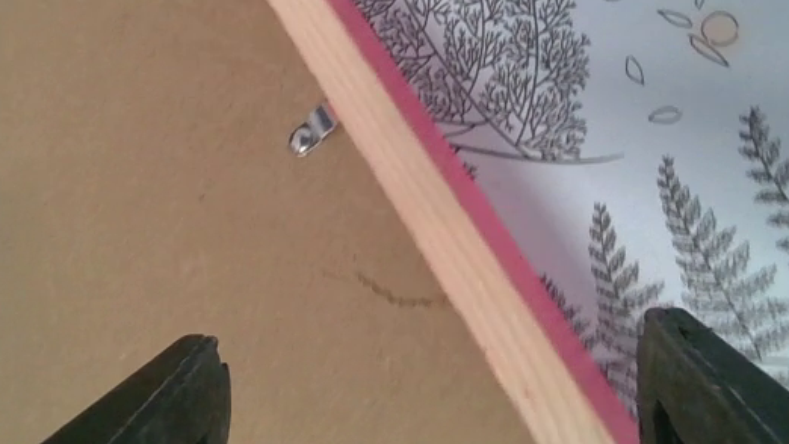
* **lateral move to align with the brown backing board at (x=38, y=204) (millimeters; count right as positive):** -126
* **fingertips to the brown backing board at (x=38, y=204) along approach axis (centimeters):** 12
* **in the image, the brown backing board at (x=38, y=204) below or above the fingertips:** above
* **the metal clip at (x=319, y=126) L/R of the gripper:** left
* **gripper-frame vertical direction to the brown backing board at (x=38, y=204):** down
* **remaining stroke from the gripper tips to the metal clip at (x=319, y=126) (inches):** 4
